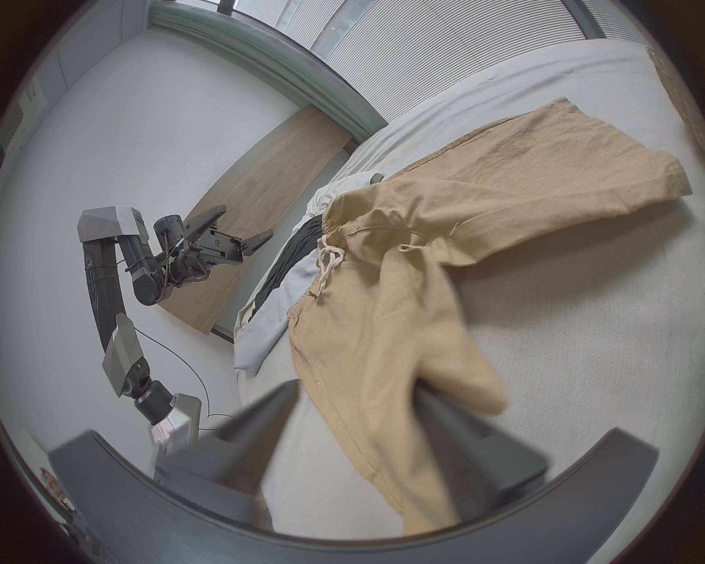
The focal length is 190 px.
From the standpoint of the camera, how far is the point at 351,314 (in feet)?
0.704

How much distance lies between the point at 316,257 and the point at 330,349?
228 millimetres

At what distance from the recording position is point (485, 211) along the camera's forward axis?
10.0 centimetres

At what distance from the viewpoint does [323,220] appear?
0.362 m

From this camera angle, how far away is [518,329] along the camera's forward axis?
0.089 m

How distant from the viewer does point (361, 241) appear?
20.6cm

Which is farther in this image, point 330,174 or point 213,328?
point 330,174

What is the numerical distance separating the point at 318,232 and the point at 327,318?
0.843ft

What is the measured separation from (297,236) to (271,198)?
57.7 cm

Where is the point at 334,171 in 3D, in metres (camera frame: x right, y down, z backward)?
(-0.115, -0.737, -1.148)

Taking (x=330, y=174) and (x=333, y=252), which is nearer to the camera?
(x=333, y=252)

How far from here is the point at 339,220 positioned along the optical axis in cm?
29.2

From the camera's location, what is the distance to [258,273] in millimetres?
902

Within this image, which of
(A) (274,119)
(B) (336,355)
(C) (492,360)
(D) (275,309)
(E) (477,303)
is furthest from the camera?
(A) (274,119)

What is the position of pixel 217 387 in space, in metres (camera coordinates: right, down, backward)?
(-0.713, 0.553, -0.803)

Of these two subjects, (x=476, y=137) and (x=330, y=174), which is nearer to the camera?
(x=476, y=137)

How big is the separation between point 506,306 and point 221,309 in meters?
0.976

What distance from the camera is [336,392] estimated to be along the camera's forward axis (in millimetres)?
166

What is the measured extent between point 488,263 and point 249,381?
0.455m

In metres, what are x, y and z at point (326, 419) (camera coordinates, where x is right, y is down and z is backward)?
(-0.024, 0.124, -0.151)

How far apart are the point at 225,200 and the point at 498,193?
41.43 inches

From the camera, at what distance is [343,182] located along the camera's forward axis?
491mm

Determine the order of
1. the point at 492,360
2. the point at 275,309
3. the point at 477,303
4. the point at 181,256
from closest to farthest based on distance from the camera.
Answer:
1. the point at 492,360
2. the point at 477,303
3. the point at 181,256
4. the point at 275,309
